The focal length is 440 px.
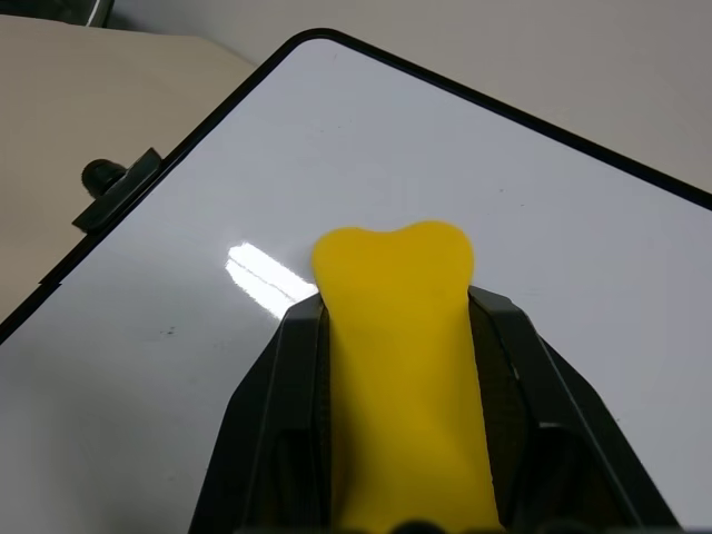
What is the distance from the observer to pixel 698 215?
111 millimetres

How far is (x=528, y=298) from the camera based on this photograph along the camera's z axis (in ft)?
0.35

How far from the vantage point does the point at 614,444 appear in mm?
61

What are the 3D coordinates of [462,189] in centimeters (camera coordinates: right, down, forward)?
(3.1, -2.1, 12.1)

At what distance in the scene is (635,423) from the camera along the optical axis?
3.73 inches

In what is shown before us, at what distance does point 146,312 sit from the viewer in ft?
0.37

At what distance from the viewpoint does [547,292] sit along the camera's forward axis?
0.11m

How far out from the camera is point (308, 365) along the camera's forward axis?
0.240 feet

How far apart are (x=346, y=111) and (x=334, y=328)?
0.07m

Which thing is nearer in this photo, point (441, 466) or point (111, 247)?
point (441, 466)

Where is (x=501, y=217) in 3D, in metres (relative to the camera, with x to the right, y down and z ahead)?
(0.040, -0.013, 0.116)

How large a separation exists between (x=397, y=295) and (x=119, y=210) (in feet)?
0.28

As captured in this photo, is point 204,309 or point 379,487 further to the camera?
point 204,309

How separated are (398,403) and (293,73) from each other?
0.11 metres

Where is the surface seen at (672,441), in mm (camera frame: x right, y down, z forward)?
(69, 37, 92)

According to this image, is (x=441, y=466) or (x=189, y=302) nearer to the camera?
(x=441, y=466)

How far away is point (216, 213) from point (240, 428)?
0.08 meters

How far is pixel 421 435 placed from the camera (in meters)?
0.08

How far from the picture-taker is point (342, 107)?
136mm

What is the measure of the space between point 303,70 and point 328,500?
12.6 centimetres

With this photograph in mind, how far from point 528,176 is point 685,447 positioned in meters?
0.07
